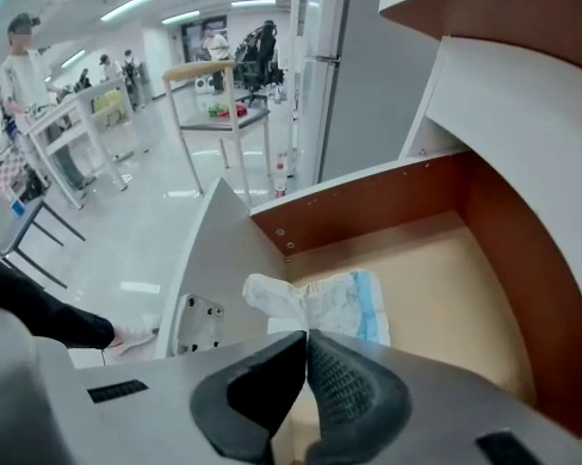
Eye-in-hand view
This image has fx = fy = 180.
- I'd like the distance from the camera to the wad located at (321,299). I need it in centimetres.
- 13.4 centimetres
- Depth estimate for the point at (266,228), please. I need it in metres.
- 0.251 metres
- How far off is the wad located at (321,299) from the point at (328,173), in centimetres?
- 58.8 centimetres
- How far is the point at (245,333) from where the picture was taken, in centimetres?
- 16.6 centimetres
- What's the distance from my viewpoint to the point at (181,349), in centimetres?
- 9.6 centimetres
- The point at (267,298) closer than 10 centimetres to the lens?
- no
